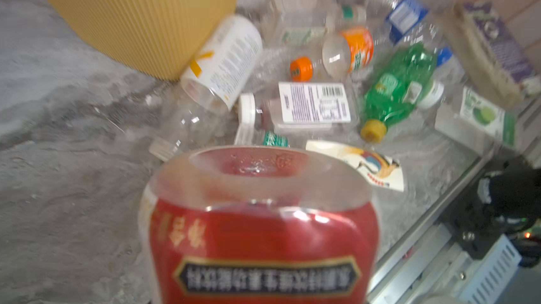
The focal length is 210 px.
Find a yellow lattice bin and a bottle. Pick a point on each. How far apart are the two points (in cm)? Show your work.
Yellow lattice bin: at (145, 8), depth ≈ 18.4 cm
Bottle: at (202, 99), depth ≈ 24.1 cm
Gap in the image plane ≈ 7.0 cm
Depth gap = 24.1 − 18.4 = 5.7 cm
Distance = √(gap in the image plane² + depth gap²) = √(7.0² + 5.7²) = 9.0 cm
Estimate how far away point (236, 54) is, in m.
0.241
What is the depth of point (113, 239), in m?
0.235
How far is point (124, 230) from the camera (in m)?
0.239
